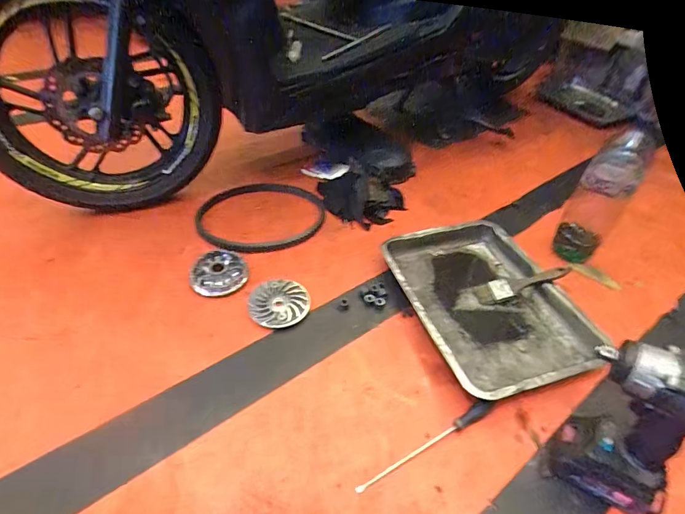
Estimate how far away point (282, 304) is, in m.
0.73
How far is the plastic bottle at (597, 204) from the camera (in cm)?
83.9
